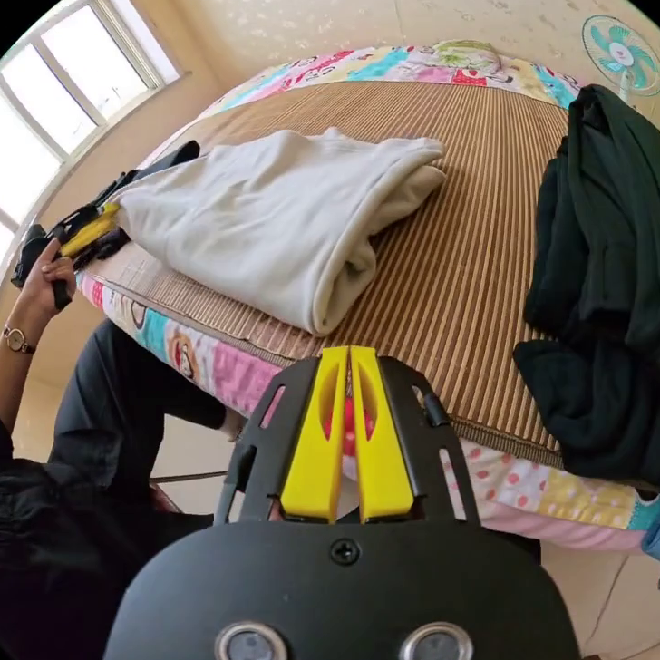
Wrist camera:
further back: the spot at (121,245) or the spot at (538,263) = The spot at (121,245).
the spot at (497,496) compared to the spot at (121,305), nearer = The spot at (497,496).
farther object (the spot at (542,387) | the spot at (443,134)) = The spot at (443,134).
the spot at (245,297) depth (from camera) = 27.1 centimeters.
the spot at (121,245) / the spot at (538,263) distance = 85.5 centimeters.
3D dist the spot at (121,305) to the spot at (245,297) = 37.0 centimeters.
